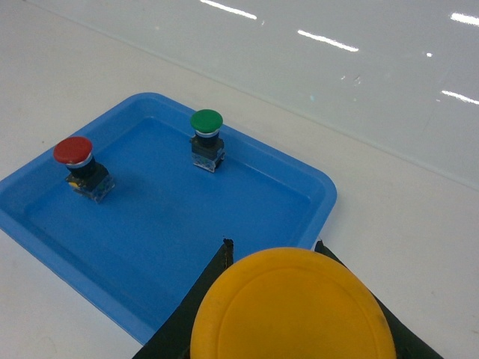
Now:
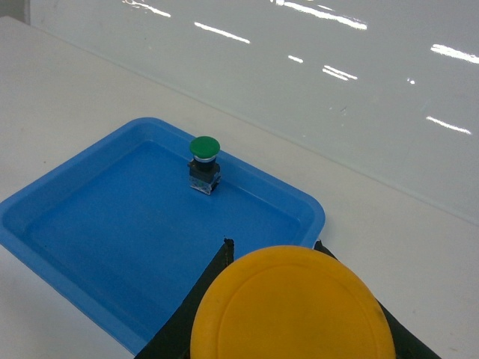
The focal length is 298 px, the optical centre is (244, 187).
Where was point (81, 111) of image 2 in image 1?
[80, 88]
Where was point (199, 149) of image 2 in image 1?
[200, 124]
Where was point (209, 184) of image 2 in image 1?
[212, 161]
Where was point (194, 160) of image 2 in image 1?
[196, 135]
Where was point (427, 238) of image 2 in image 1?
[447, 215]
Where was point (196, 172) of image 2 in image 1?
[199, 148]
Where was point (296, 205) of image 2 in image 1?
[305, 181]
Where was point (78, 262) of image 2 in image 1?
[78, 244]
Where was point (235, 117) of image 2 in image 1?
[240, 91]
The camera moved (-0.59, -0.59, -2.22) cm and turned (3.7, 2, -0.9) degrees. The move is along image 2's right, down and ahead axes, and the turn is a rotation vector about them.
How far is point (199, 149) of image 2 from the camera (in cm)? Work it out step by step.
Match in image 1: (200, 124)
Lens distortion: small
With the camera's turn undone = (200, 124) rotated by (-3.7, -2, 0.9) degrees = (191, 143)
Parallax in x = 191 - 199 = -8 px, too small to triangulate
Depth ≈ 37.0 cm
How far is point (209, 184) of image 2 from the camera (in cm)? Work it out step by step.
Match in image 1: (212, 161)
Lens distortion: small
With the camera's turn undone = (212, 161) rotated by (-3.7, -2, 0.9) degrees = (202, 180)
Parallax in x = 202 - 209 = -7 px, too small to triangulate
Depth ≈ 40.0 cm
